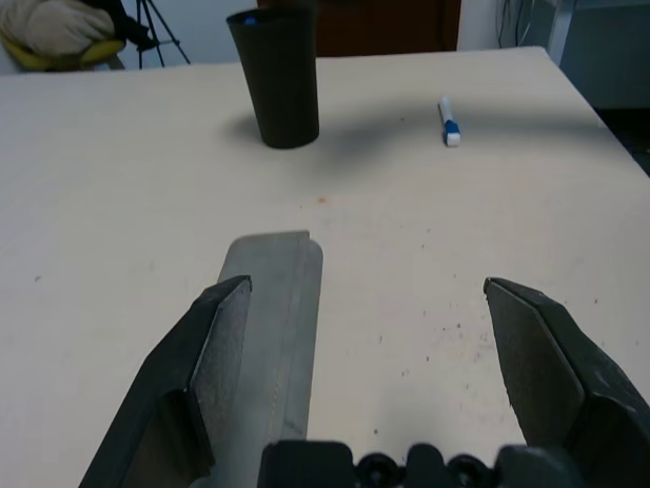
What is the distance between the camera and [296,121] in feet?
1.25

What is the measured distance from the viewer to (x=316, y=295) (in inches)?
9.22

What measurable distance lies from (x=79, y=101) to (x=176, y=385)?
25.80 inches

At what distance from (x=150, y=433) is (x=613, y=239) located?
0.28 metres

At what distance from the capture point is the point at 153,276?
0.890 feet

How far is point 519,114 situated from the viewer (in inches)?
15.97

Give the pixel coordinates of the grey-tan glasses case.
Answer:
(271, 330)

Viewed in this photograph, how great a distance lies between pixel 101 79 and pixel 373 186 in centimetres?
58.3

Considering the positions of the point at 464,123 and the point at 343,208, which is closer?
the point at 343,208

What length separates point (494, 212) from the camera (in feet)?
0.94

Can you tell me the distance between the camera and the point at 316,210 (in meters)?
0.31

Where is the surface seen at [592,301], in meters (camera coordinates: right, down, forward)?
(0.141, 0.030, 0.215)

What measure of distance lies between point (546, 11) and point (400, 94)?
3.604ft

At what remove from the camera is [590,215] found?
27.1 cm

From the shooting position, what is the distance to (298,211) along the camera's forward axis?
31.3 cm

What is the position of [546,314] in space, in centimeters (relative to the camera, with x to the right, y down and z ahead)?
(5.0, 1.6, 9.2)

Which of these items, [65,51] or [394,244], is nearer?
[394,244]

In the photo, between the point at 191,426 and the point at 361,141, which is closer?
the point at 191,426
